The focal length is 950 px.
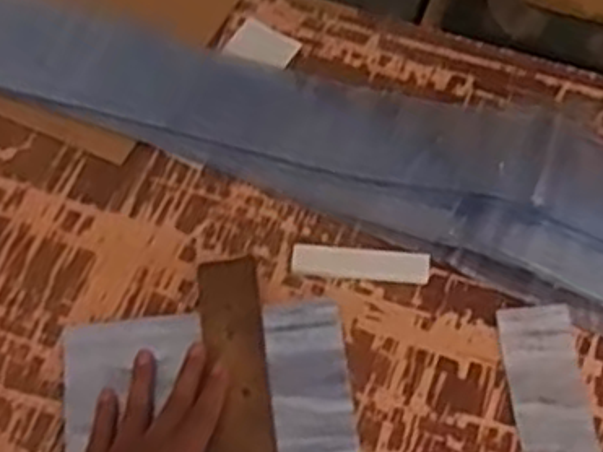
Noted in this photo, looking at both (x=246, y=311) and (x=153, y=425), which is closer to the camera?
(x=153, y=425)

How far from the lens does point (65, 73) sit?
3.027 ft

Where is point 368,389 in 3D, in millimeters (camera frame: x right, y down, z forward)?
(52, 128, 741)

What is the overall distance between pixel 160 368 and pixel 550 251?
0.34 m

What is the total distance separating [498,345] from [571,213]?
13.5 centimetres

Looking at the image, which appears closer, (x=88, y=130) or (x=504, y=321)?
(x=504, y=321)

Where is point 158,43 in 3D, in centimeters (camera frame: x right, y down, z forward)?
(-13.5, -17.3, 93.9)

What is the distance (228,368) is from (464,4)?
0.46 m

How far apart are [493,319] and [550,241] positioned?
0.09 m

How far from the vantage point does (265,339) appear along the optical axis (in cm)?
75.5

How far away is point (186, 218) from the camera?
0.83 meters

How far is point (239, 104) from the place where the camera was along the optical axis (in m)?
0.89

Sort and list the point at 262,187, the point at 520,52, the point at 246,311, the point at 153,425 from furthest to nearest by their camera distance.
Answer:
the point at 520,52
the point at 262,187
the point at 246,311
the point at 153,425

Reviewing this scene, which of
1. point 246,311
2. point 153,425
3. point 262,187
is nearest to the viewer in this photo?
point 153,425

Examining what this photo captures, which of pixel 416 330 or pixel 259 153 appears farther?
pixel 259 153

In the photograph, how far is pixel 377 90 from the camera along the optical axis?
0.91 m

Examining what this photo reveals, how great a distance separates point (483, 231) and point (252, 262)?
19.6 centimetres

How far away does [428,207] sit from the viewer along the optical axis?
0.82 meters

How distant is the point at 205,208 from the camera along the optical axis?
32.94 inches

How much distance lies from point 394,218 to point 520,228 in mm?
109

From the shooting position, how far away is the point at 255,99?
2.932ft

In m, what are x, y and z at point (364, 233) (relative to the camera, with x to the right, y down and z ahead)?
(0.055, 0.006, 0.821)

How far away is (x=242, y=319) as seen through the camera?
76.3cm
